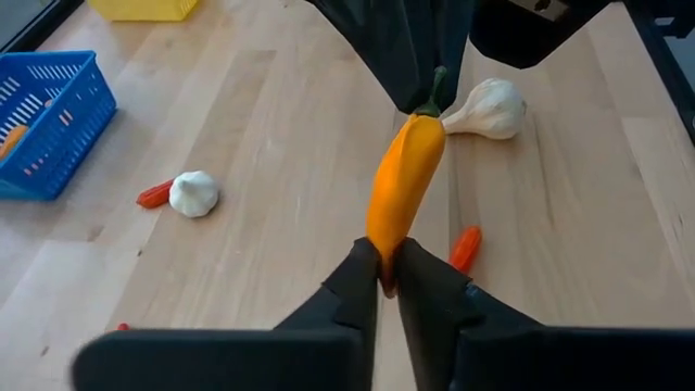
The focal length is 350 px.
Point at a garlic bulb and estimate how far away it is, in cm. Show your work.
Position in the image: (491, 114)
Edges: (482, 135), (488, 79)
Span in pixels = √((488 - 482)² + (135 - 79)²) = 56 px
True span ≈ 4.3 cm
Depth = focal length · true span / span in pixels = 350 · 4.3 / 56 = 26.9 cm
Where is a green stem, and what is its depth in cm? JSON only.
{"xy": [428, 110], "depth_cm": 9.6}
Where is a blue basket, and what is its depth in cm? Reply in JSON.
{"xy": [59, 77], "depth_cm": 36.3}
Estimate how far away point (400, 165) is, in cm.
9.4
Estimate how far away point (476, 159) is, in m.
0.287
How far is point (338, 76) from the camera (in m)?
0.363
